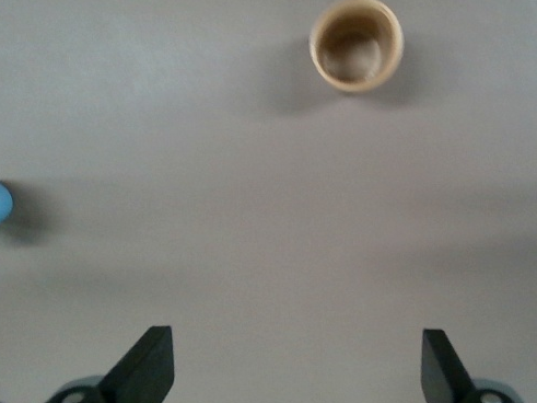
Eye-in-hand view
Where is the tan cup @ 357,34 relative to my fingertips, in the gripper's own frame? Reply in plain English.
Using the gripper's own axes, the move from the fingertips to the tan cup @ 357,34 is 4.6 centimeters to the right, 19.4 centimeters up and 35.3 centimeters forward.

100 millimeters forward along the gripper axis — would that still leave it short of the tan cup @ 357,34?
yep

